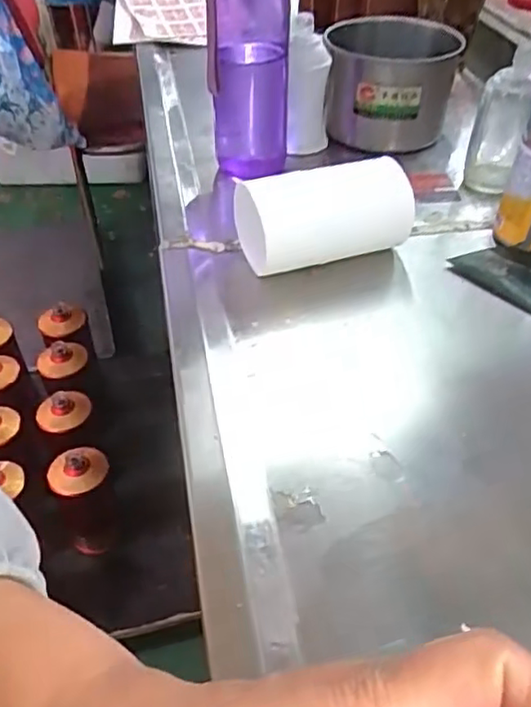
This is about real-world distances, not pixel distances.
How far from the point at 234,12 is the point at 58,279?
37.33 inches

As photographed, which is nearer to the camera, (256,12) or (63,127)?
(256,12)

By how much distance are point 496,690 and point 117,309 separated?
5.815 feet

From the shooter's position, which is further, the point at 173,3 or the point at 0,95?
the point at 0,95

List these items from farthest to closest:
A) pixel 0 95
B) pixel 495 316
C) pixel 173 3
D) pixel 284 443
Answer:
pixel 0 95 > pixel 173 3 > pixel 284 443 > pixel 495 316

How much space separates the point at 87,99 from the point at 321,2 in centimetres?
62.6

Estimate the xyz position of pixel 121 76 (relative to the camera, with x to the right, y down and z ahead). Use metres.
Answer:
(-0.280, -0.532, 1.295)

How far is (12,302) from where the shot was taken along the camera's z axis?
56.82 inches

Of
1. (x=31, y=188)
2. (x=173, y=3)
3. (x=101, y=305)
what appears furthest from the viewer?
(x=31, y=188)

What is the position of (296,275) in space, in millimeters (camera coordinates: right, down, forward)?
(26, -63, 538)

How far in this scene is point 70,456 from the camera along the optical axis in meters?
0.91

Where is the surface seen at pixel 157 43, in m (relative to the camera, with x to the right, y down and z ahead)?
(-0.153, -0.431, 0.944)

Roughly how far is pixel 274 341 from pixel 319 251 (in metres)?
0.12

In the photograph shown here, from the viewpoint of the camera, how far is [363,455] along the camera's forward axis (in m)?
0.67

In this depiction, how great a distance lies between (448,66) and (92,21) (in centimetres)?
202.2

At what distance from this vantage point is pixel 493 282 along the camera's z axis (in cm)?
51.5

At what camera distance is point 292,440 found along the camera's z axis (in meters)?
0.66

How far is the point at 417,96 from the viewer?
0.65 meters

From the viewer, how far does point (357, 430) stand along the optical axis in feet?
2.15

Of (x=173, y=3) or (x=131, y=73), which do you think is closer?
(x=173, y=3)

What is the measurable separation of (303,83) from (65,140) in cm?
83.4

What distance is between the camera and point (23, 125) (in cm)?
126.5

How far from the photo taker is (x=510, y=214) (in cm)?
54.1
